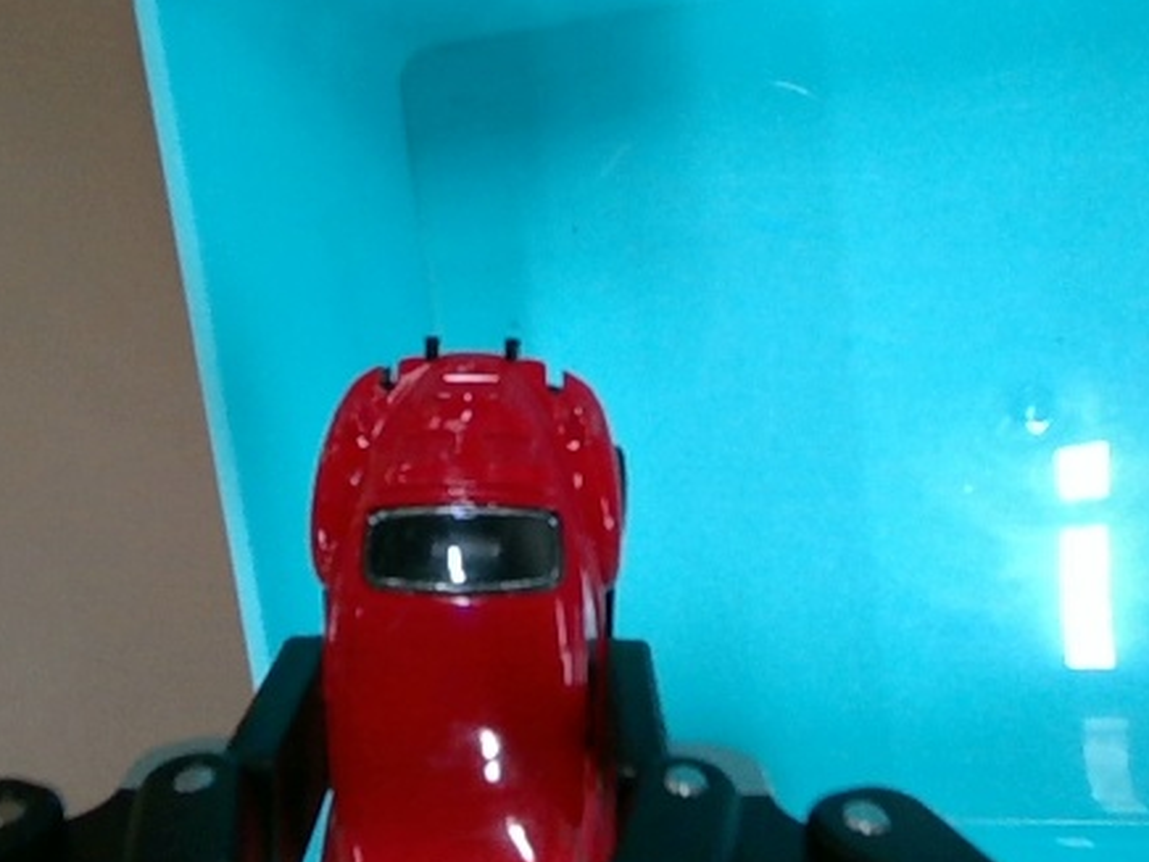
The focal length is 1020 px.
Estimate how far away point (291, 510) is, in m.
0.20
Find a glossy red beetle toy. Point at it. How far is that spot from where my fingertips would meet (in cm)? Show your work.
Where the fingertips would meet: at (471, 699), depth: about 16.4 cm
Glossy red beetle toy: at (470, 488), depth: about 13.5 cm
Ahead = object depth - fingertip depth = 13.5 - 16.4 = -2.9 cm
Right of the fingertips: about 0.2 cm
Down from the fingertips: about -3.8 cm
Total distance = sqrt(ahead^2 + right^2 + down^2) = sqrt((-2.9)^2 + 0.2^2 + (-3.8)^2) = 4.8 cm
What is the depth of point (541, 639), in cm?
13.3
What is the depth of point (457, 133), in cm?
27.4
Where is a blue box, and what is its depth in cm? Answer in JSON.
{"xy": [892, 112], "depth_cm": 24.8}
